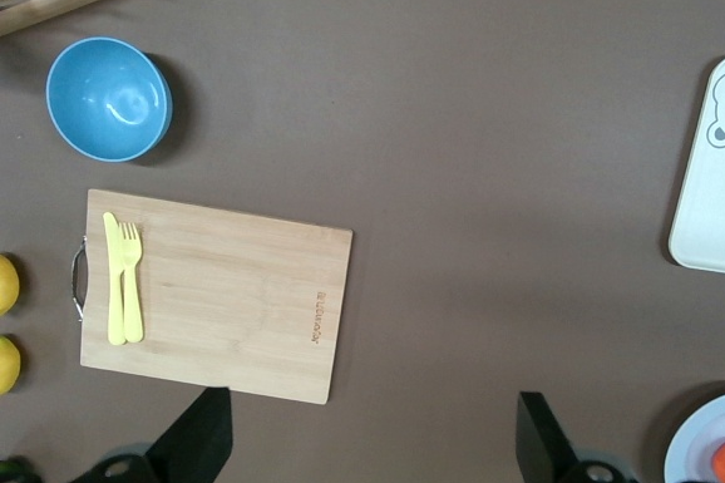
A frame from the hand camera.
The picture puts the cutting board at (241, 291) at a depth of 62 cm.
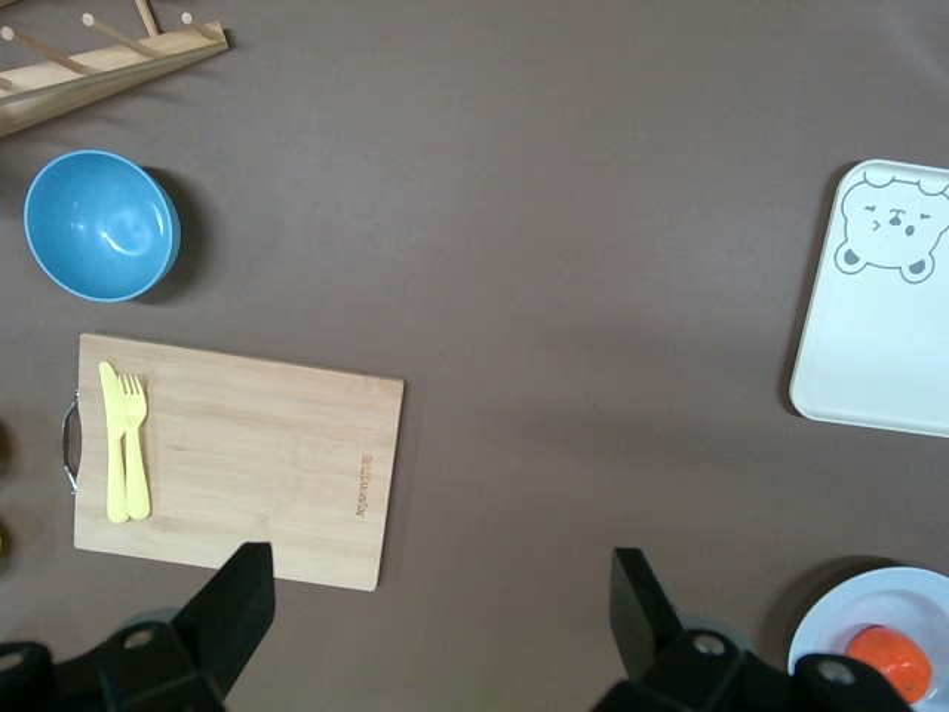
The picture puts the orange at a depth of 63 cm.
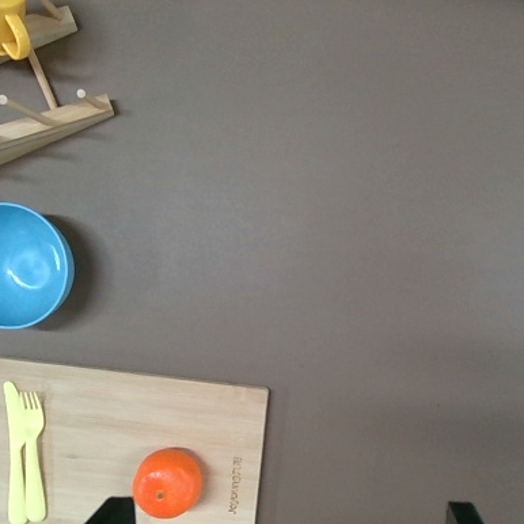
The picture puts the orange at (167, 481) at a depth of 57 cm.
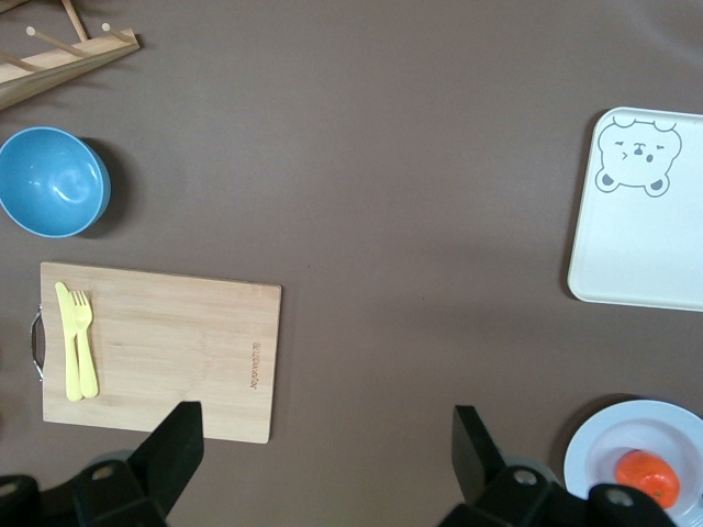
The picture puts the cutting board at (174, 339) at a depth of 60 cm.
